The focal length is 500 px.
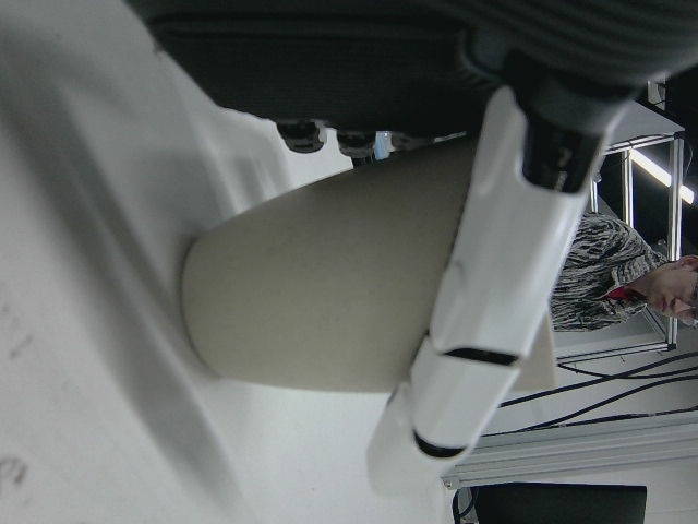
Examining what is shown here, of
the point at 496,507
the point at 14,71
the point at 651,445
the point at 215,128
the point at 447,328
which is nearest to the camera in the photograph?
the point at 447,328

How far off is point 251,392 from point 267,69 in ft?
0.469

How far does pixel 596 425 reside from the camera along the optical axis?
0.650 metres

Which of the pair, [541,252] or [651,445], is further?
[651,445]

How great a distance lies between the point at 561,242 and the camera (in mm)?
77

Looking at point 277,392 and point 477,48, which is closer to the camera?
point 477,48

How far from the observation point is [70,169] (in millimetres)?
123

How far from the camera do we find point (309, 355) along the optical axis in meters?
0.128

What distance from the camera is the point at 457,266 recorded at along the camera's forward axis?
86mm

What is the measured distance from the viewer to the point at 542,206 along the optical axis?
73 millimetres

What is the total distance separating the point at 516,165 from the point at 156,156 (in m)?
0.126

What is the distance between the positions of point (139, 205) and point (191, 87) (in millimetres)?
69

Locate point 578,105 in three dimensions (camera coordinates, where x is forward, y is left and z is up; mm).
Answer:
(66, -30, 20)

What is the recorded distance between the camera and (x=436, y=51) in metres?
0.070

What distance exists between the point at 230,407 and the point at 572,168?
0.144 meters

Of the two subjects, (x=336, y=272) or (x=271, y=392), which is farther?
(x=271, y=392)

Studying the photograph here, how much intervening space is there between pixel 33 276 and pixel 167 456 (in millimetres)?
62

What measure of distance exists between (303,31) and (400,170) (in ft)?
0.175

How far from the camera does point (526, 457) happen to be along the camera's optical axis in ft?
2.147

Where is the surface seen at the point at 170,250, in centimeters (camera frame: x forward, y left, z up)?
(15.9, 5.7, 0.3)

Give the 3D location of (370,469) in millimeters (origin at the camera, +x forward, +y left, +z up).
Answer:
(120, -5, -50)

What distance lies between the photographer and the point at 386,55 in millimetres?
72

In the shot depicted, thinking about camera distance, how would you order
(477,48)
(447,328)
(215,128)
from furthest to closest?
(215,128) > (447,328) > (477,48)
